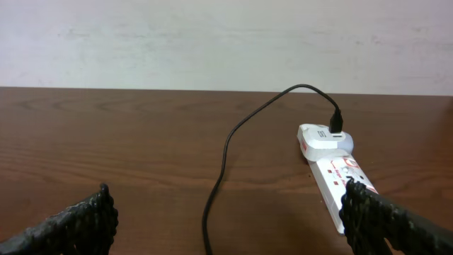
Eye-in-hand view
how much to nudge the hand left or right for the socket at <340, 173>
[cm] Answer in a sentence.
=> I need to move sideways to line up with the socket at <340, 173>, and the move is 15.0 centimetres right.
remaining end effector advance to the socket at <340, 173> in cm? Answer in a sentence.
=> Projected onto the approach axis, the distance from the fingertips to the socket at <340, 173> comes to 17.6 centimetres.
